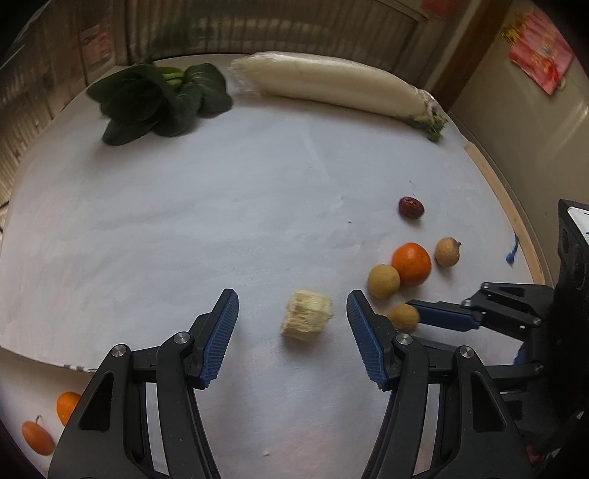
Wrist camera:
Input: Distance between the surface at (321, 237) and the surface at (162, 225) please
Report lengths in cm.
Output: Looks like 12.0 cm.
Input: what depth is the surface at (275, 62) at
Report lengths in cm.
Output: It's about 20.1 cm away.
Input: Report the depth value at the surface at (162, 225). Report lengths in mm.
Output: 148 mm.
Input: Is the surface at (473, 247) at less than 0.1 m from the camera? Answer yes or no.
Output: no
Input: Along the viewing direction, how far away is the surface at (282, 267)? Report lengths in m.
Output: About 0.153 m.
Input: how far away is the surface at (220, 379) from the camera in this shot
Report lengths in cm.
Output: 11.2 cm from the camera.
